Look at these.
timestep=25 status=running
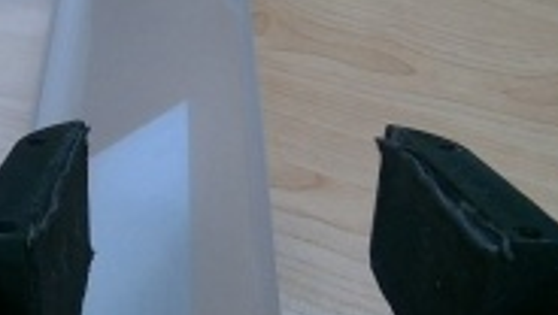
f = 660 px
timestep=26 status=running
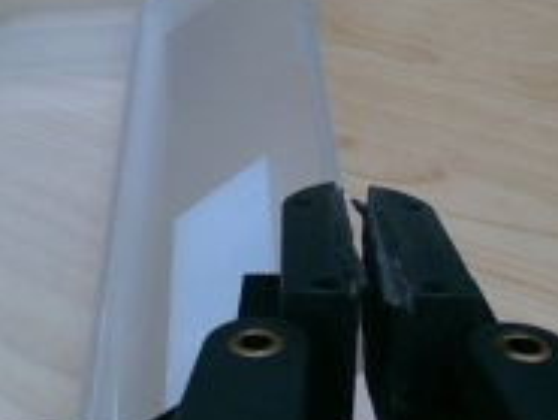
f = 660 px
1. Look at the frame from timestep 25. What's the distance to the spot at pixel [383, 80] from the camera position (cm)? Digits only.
22.7
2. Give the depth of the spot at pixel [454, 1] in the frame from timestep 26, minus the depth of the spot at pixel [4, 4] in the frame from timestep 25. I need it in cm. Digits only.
4.2
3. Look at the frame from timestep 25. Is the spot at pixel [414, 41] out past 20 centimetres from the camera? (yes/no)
Yes
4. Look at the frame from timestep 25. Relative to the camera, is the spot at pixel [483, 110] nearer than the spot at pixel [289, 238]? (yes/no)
No
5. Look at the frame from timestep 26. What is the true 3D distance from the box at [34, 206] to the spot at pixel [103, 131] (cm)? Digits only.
3.9
